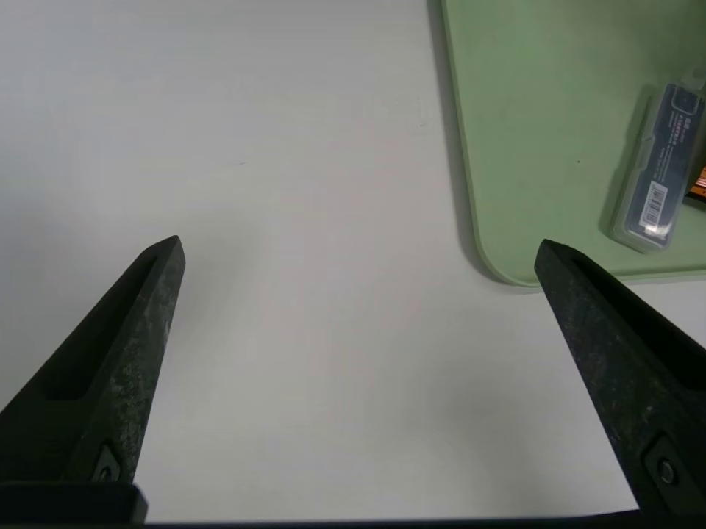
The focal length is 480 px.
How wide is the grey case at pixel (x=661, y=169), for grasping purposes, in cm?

3.8 cm or so.

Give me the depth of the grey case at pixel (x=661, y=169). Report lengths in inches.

Around 12.6 in.

